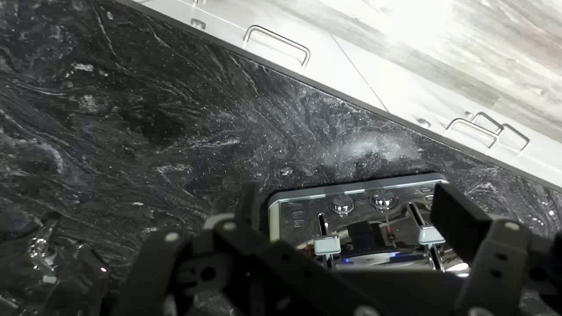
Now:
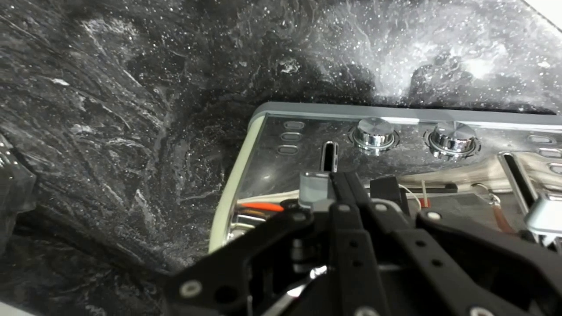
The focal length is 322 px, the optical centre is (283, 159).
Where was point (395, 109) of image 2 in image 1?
[351, 185]
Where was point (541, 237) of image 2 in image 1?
[426, 245]
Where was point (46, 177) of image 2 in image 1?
[117, 268]
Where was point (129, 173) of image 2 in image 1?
hidden
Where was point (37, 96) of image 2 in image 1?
[119, 215]
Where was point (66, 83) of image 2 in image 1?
[142, 203]
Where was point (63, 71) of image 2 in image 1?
[140, 197]
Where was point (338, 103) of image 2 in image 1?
[317, 185]
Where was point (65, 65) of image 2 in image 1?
[142, 193]
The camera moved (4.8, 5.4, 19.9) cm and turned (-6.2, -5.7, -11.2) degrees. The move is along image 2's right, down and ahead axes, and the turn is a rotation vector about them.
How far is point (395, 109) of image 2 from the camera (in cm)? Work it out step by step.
Match in image 1: (351, 185)
Lens distortion: small
With the camera's turn undone = (351, 185) rotated by (6.2, 5.7, 11.2) degrees = (382, 167)
Shift in y = 167 - 109 = 58 px
Pixels from centre = 167 - 159 = 8 px
Depth = (focal length * move down - pixels from centre * move ahead) / shift = (322 * 5.4 - 8 * 19.9) / 58 = (1738.8 - 159.2) / 58 = 1579.6 / 58 = 27.2 cm
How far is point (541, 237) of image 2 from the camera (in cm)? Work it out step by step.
Match in image 1: (426, 245)
Lens distortion: small
With the camera's turn undone = (426, 245) rotated by (6.2, 5.7, 11.2) degrees = (445, 241)
Shift in x = 445 - 541 = -96 px
Pixels from centre = 445 - 283 = 162 px
Depth = (focal length * move right - pixels from centre * move ahead) / shift = (322 * 4.8 - 162 * 19.9) / (-96) = (1545.6 - 3223.8) / (-96) = -1678.2 / (-96) = 17.5 cm
